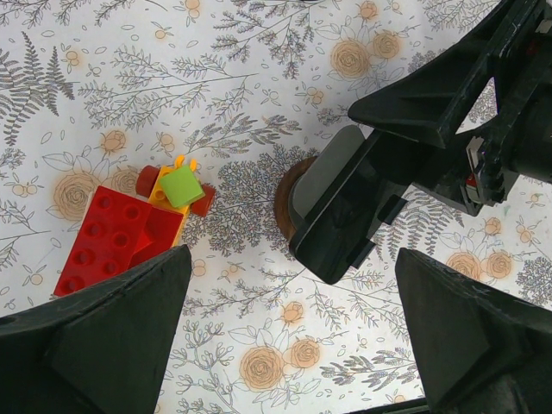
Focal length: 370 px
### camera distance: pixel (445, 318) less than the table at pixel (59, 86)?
Yes.

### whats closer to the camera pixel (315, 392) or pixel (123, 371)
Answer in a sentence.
Pixel (123, 371) is the nearer one.

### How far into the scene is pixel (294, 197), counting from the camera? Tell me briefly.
228 mm.

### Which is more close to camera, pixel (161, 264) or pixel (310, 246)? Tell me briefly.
Closer: pixel (161, 264)

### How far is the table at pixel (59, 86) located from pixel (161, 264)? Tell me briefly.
About 287 mm.

